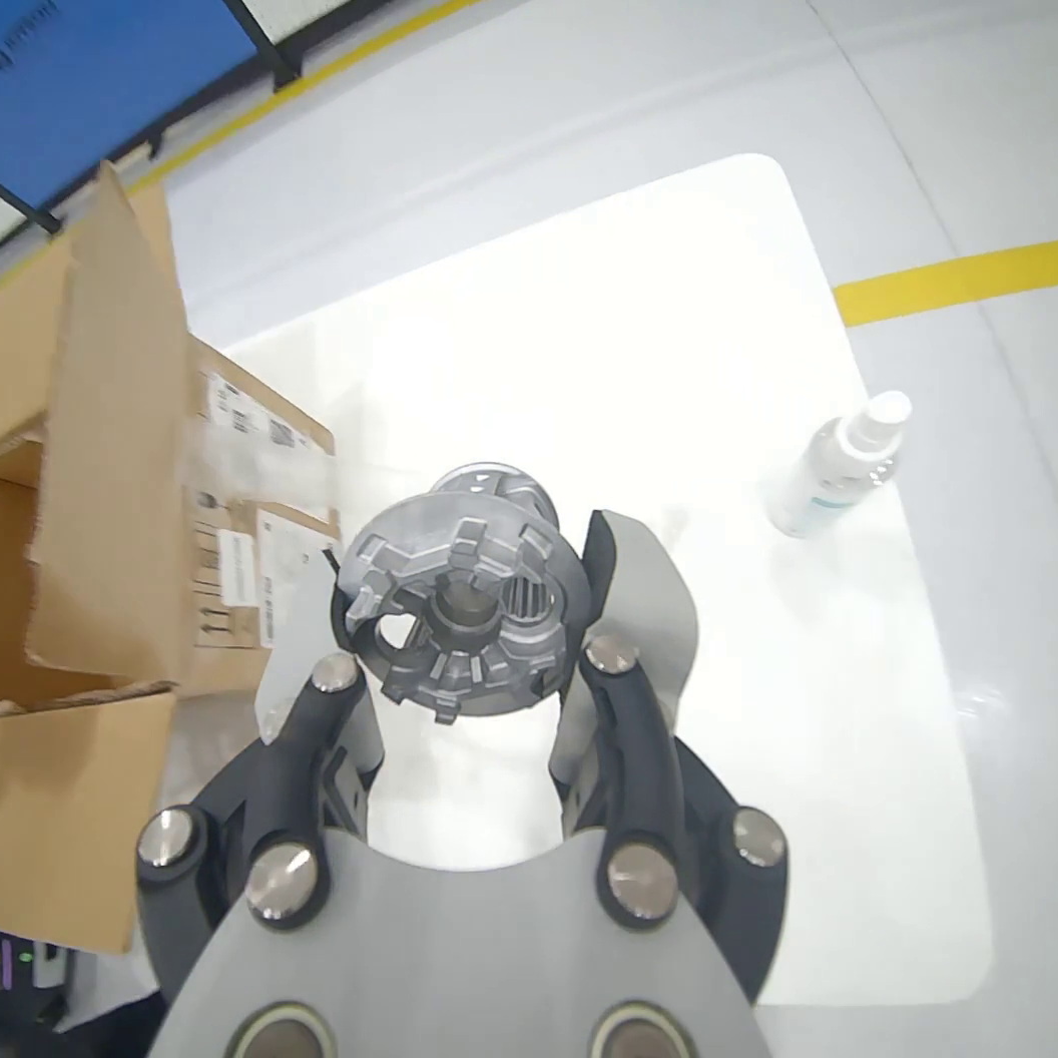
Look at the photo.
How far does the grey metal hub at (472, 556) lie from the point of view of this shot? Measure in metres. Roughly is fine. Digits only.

0.10

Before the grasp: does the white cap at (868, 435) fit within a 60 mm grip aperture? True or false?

true

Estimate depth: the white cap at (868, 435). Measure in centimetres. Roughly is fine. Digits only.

19

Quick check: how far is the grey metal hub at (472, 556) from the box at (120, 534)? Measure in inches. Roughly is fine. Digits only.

9

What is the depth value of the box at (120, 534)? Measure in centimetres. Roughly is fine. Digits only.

23

